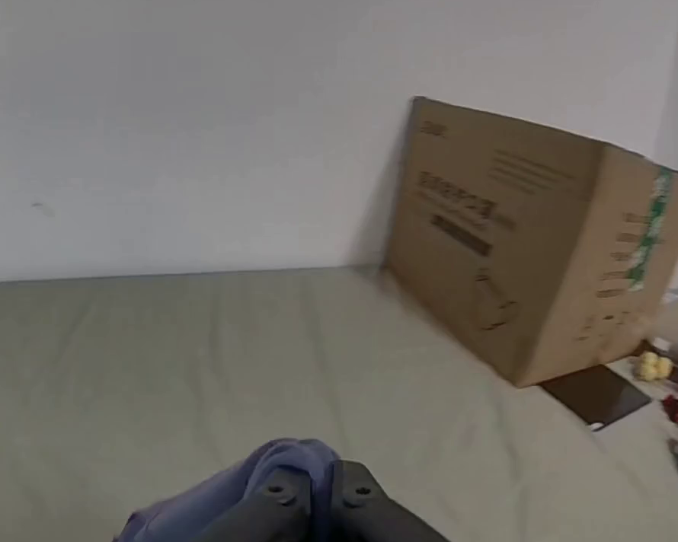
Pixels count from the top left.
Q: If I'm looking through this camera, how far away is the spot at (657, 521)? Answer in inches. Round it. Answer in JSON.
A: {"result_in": 19}
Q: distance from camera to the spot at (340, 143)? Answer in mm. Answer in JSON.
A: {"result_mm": 1085}
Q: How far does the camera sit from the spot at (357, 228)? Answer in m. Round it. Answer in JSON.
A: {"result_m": 1.22}
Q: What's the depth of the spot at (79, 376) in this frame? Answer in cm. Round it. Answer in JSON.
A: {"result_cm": 62}
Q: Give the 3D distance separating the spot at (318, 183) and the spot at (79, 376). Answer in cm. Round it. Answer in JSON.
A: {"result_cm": 74}
